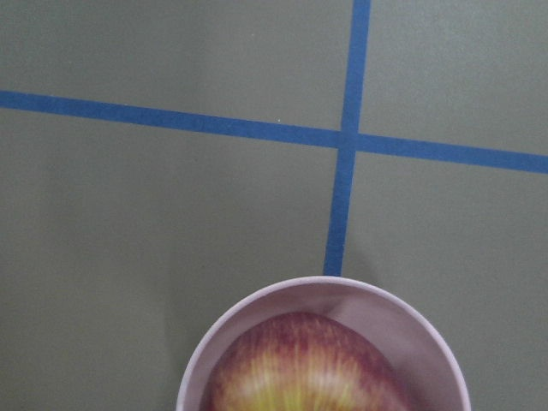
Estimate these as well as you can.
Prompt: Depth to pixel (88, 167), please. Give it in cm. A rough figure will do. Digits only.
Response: 22

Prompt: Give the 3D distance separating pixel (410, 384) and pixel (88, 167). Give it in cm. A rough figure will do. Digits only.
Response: 20

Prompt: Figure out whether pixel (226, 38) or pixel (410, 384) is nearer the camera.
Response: pixel (410, 384)

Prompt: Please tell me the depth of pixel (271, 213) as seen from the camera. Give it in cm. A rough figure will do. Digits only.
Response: 22

